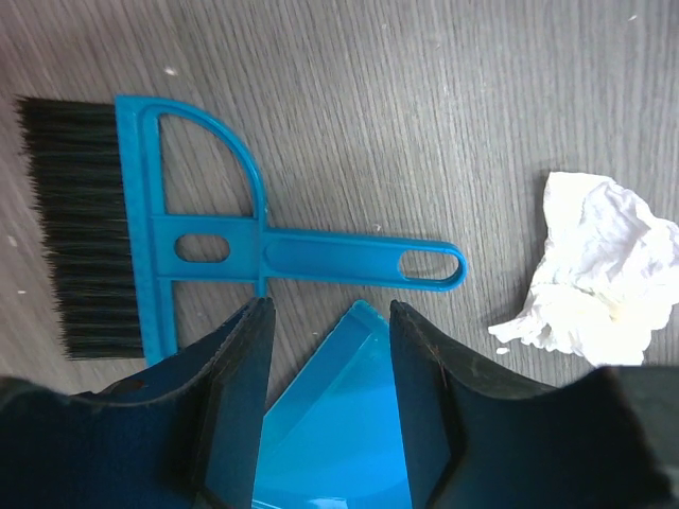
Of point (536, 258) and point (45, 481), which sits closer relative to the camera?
point (45, 481)

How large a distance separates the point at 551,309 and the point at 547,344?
20 mm

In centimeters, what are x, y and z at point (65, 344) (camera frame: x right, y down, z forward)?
(-11.6, 3.7, 17.4)

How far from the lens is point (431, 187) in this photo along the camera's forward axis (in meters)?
0.157

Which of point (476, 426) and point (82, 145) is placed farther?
point (82, 145)

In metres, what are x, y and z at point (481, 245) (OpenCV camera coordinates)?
(0.056, -0.005, 0.167)

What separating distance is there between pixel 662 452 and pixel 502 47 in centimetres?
14.3

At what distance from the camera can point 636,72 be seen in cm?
14.6

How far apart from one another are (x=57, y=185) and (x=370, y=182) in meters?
0.114

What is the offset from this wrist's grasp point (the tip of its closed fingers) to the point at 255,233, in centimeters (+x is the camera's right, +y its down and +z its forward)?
(-2.9, -2.7, 0.8)

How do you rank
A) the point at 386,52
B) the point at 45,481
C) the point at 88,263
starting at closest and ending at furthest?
the point at 45,481 < the point at 386,52 < the point at 88,263

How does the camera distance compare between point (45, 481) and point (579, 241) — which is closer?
point (45, 481)

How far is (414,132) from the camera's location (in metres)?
0.150

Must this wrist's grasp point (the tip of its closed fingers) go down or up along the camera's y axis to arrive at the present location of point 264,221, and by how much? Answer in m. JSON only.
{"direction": "up", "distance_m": 0.032}

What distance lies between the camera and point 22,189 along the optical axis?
150mm

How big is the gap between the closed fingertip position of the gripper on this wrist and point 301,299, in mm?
26

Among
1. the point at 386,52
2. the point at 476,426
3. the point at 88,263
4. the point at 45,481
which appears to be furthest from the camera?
the point at 88,263

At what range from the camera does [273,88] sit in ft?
0.467

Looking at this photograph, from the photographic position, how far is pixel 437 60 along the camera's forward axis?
0.141 m

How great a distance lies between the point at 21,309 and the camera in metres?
0.167

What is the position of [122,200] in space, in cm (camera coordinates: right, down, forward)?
(-8.0, -2.0, 15.1)

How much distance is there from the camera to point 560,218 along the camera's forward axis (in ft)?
0.511

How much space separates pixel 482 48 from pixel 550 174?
0.167ft

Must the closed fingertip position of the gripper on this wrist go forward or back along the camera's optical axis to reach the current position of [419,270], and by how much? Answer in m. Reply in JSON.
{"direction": "forward", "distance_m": 0.020}

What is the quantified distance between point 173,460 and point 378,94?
0.127m

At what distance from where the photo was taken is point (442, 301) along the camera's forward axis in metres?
0.175

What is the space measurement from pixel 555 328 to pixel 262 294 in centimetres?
11.6
